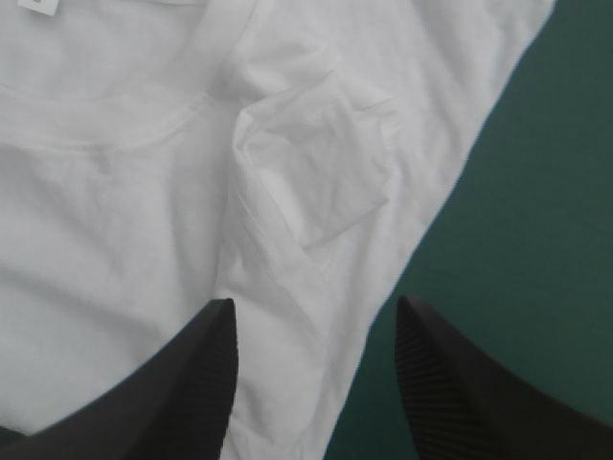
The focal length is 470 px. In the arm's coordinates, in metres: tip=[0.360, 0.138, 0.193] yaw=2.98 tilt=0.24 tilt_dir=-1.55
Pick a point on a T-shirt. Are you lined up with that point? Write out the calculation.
T-shirt: at (262, 153)
Where the gripper would land: (317, 247)
Error right in the image ≈ -0.026 m
Error up in the image ≈ 0.044 m
Image right, in the arm's axes = (cos(yaw), sin(yaw)) = (cos(2.98), sin(2.98)) = (-0.987, 0.161)
Image up, in the arm's axes = (-sin(yaw), cos(yaw)) = (-0.161, -0.987)
Move = error right × image right + error up × image up = -0.026 × (-0.987, 0.161) + 0.044 × (-0.161, -0.987) = (0.019, -0.048) m
Target = tip + move = (0.360, 0.138) + (0.019, -0.048) = (0.379, 0.090) m
Distance to move = √(0.019² + (-0.048)²) = 0.052 m
Lined up (within 0.02 m)? 0.052 ≥ 0.02, so no
